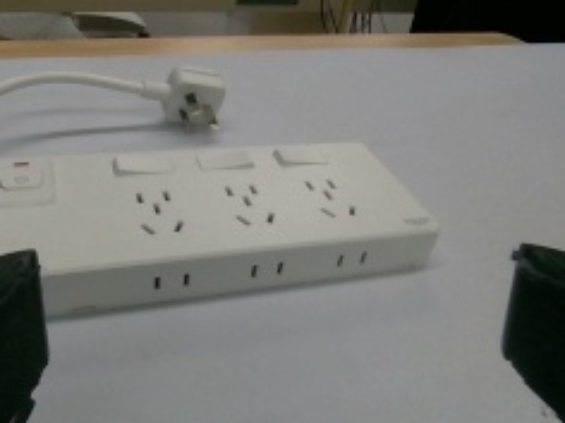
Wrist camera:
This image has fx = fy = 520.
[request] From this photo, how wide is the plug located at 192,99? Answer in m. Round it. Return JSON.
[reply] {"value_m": 0.04}
